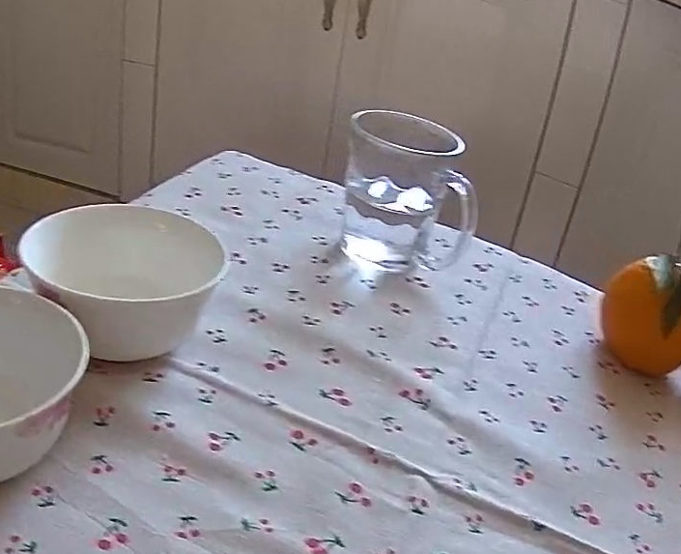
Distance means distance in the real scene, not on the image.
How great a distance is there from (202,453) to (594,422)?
25.0 centimetres

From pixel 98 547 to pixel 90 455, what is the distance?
0.185ft

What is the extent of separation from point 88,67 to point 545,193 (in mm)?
967

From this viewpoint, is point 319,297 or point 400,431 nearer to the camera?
point 400,431

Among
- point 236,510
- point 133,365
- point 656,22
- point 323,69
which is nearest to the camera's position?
point 236,510

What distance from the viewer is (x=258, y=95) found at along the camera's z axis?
1.36 meters

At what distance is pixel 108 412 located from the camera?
1.128 feet

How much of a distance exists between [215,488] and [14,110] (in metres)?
1.53

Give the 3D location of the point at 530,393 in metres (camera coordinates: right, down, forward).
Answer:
(0.122, 0.069, 0.444)

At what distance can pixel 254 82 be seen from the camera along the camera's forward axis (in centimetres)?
135.3

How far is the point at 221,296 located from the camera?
0.46m

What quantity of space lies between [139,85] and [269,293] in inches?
43.72

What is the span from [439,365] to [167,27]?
114.0 centimetres

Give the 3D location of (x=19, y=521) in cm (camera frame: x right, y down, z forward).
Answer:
(-13.6, 10.4, 27.5)

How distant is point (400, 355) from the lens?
17.53 inches

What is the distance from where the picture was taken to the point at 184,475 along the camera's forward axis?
32.5 cm

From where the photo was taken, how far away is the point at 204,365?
0.40m

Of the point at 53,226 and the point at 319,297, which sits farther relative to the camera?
the point at 319,297

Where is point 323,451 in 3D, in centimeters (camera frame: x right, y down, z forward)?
(-0.8, 8.7, 35.8)

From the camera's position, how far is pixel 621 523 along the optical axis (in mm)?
361

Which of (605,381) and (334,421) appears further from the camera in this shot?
(605,381)

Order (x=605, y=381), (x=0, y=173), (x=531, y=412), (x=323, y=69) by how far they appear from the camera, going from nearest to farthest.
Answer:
(x=531, y=412), (x=605, y=381), (x=323, y=69), (x=0, y=173)

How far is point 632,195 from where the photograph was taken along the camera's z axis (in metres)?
1.19
